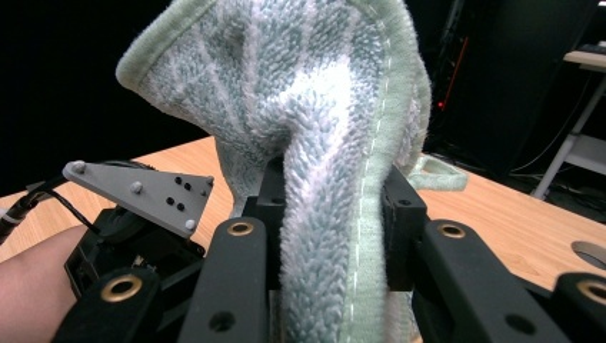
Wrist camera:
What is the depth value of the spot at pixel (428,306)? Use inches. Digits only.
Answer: 2.8
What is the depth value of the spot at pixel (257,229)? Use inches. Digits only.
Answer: 2.9
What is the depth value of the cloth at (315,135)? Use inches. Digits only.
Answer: 3.2
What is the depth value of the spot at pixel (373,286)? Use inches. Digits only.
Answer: 2.9
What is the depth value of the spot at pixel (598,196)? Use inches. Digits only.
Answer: 63.7
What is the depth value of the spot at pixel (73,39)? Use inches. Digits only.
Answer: 36.5
